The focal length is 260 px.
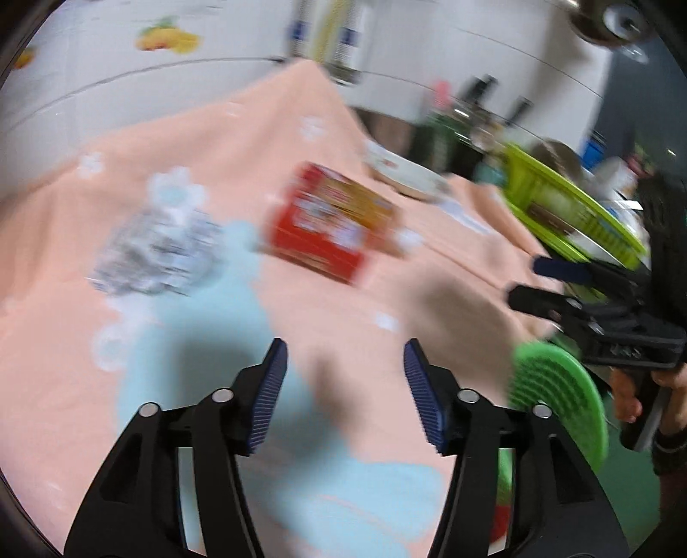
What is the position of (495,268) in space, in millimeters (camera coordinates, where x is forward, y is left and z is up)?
(341, -217, 13)

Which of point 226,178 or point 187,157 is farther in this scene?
point 226,178

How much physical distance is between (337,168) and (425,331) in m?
0.31

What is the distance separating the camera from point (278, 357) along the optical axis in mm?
103

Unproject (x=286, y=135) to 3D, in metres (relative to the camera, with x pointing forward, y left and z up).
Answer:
(0.388, 0.099, 0.235)

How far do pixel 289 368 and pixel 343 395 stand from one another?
0.05 meters

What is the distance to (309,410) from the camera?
0.612 feet

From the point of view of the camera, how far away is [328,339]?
237 millimetres

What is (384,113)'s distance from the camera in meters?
0.59

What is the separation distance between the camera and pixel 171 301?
0.23 m

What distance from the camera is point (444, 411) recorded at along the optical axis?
2.78 inches

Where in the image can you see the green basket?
[557, 399]

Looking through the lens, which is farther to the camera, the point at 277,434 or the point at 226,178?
the point at 226,178

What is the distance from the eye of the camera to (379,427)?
0.18m

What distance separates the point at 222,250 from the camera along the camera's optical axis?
0.29 meters

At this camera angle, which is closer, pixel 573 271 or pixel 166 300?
pixel 573 271

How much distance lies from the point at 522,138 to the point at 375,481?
874mm

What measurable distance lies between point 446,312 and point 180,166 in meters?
0.41
